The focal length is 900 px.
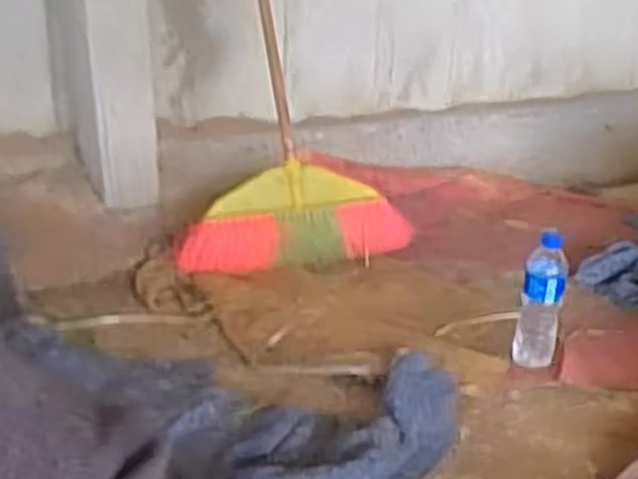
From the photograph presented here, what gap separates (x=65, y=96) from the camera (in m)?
1.80

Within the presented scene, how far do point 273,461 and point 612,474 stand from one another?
0.42m

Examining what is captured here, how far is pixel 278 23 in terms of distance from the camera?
1949mm

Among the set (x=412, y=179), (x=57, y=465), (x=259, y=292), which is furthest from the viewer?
(x=412, y=179)

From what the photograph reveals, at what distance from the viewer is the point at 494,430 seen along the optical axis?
3.965 ft

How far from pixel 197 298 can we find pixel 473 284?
1.569 ft

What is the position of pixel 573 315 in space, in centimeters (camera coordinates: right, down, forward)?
(45.3, 13.4, 155.4)

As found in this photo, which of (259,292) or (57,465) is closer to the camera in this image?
(57,465)

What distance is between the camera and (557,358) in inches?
54.45

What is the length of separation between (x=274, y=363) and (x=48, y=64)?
74.0 centimetres

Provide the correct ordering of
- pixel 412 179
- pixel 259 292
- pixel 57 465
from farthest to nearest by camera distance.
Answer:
1. pixel 412 179
2. pixel 259 292
3. pixel 57 465

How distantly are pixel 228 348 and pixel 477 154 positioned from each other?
1085mm

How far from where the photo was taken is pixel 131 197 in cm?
174.4

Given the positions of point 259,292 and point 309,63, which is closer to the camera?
point 259,292

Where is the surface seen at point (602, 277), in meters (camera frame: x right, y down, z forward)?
(0.550, 0.072, 1.685)

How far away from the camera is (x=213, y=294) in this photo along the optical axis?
60.03 inches

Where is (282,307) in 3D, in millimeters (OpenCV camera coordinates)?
(-50, 111, 1495)

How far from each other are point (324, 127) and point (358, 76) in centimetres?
14.4

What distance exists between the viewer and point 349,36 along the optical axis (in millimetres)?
2094

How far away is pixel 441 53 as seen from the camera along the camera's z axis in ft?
7.25

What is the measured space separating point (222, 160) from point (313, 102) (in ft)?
0.93

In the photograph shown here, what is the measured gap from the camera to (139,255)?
1677 millimetres
